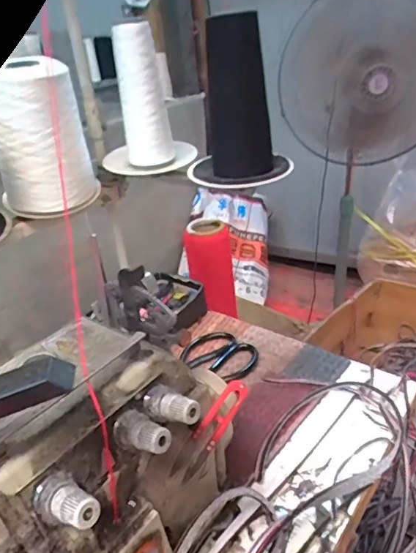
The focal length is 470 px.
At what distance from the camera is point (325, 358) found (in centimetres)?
67.8

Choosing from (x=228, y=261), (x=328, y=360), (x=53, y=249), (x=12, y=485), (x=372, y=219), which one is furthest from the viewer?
(x=372, y=219)

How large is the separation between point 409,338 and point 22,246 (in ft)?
3.645

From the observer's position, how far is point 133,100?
56.6 cm

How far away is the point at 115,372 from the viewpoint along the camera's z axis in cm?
36.8

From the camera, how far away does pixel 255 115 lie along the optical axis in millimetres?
537

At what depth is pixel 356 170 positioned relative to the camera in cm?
154.7

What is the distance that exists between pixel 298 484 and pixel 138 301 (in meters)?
0.266

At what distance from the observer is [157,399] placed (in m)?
0.358

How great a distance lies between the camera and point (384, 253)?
1.794 metres

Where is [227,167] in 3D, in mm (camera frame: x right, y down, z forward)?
(25, -138, 600)

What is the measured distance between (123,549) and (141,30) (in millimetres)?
507

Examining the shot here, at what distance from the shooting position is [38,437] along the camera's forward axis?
31.2 centimetres

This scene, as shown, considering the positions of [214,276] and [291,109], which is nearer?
[214,276]

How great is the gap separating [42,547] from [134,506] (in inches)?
3.26

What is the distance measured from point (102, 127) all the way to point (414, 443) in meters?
0.774

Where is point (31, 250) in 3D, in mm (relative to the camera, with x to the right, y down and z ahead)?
(-536, -79, 1447)

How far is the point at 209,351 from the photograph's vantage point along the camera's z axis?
721 millimetres

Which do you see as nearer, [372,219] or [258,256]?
[372,219]

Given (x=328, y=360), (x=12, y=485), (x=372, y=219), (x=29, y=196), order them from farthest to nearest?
(x=372, y=219) > (x=328, y=360) > (x=29, y=196) > (x=12, y=485)

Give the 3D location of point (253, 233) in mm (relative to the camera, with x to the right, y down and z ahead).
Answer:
(200, -190, 2109)

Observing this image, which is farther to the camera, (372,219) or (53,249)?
(372,219)

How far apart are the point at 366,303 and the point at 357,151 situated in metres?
0.595
